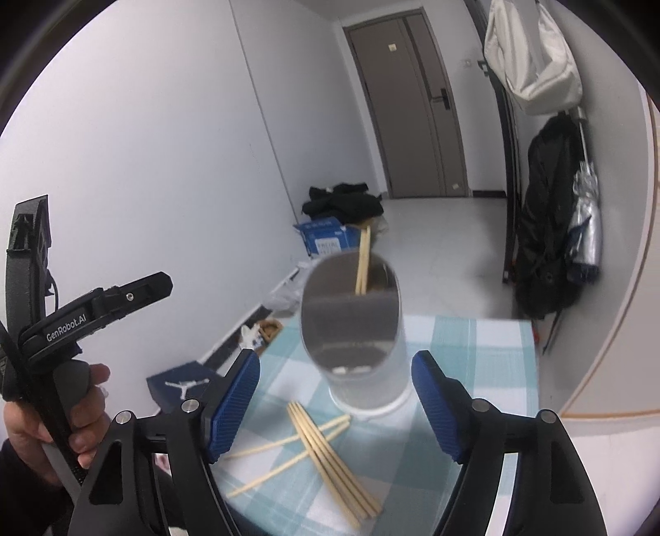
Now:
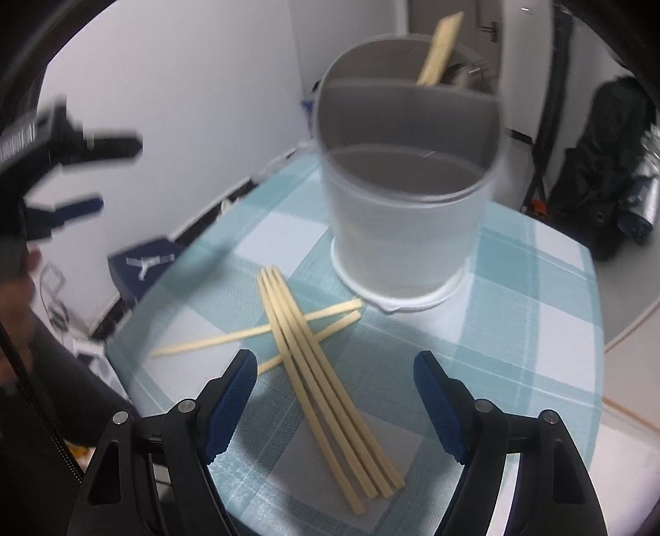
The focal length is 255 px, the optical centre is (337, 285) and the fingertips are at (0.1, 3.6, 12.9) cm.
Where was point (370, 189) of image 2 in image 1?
[339, 372]
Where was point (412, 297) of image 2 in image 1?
[380, 407]
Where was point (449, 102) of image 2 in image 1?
[372, 304]
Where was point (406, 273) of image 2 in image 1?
[372, 397]
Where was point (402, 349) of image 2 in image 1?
[376, 439]
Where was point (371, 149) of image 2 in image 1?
[333, 348]
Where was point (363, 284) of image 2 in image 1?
[349, 405]
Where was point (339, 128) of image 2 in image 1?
[315, 333]
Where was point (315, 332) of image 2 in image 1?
[325, 436]
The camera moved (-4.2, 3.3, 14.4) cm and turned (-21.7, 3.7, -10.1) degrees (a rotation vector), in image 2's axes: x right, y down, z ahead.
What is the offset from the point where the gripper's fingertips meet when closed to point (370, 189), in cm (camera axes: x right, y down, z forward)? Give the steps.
Same point in image 1: (339, 372)
Lens distortion: too large to triangulate
Estimated depth ≈ 11.2 cm
Right of the camera ≈ 1.5 cm
Down from the camera ≈ -4.5 cm
From the fingertips = (right, down, depth) - fingertips = (1.5, -4.5, 11.2) - (0.1, 3.6, 12.9) = (1.4, -8.1, -1.7) cm
Between the fingers? no
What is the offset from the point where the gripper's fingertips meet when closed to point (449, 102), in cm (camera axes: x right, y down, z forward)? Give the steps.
Same point in image 1: (372, 304)
Lens distortion: too large to triangulate
Estimated depth ≈ 11.1 cm
Right of the camera ≈ 6.6 cm
Down from the camera ≈ -10.9 cm
From the fingertips = (right, down, depth) - fingertips = (6.6, -10.9, 11.1) - (0.1, 3.6, 12.9) = (6.5, -14.5, -1.8) cm
Between the fingers? no
